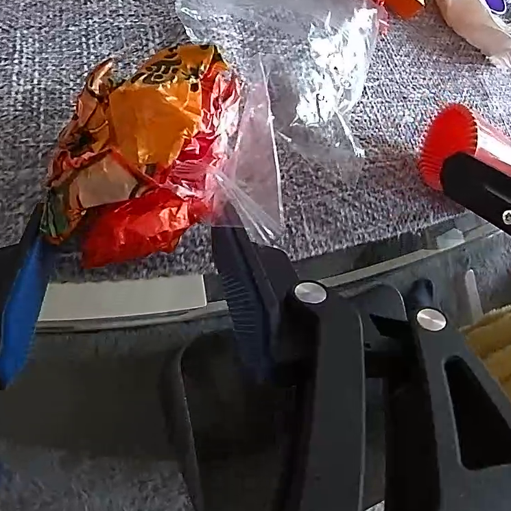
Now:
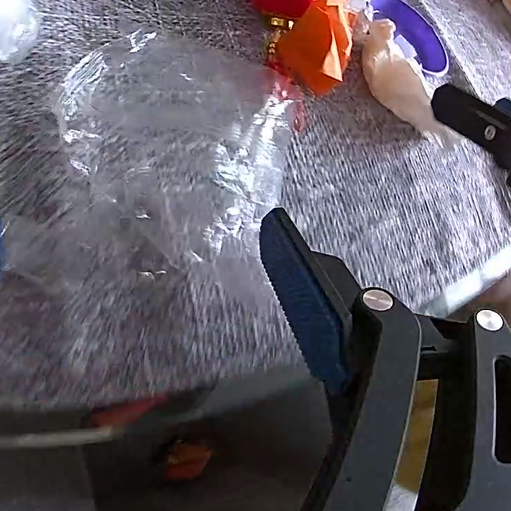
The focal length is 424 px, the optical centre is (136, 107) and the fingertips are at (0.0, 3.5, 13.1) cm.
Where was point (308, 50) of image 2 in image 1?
out of view
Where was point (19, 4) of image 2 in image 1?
out of view
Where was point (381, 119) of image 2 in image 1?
[457, 45]
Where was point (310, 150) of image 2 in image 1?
[405, 61]
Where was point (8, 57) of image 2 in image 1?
out of view
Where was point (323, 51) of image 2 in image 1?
out of view
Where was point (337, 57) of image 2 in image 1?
out of view
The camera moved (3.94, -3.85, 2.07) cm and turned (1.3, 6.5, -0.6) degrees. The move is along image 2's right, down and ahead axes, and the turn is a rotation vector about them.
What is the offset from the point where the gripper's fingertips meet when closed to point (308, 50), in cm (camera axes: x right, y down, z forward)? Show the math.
In image 1: out of view, so can't triangulate
Depth ≈ 19.3 cm
Right of the camera ≈ 8.4 cm
Down from the camera ≈ -2.8 cm
Offset = (right, down, depth) − fingertips = (8.4, -2.8, 19.3) − (0.0, 3.5, 13.1) = (8.4, -6.3, 6.2) cm
Between the fingers? no
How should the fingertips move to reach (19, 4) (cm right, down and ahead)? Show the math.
In image 1: out of view, so can't triangulate
Depth ≈ 16.2 cm
Right of the camera ≈ -4.7 cm
Down from the camera ≈ -4.1 cm
Offset = (right, down, depth) − fingertips = (-4.7, -4.1, 16.2) − (0.0, 3.5, 13.1) = (-4.7, -7.6, 3.1) cm
Between the fingers? no
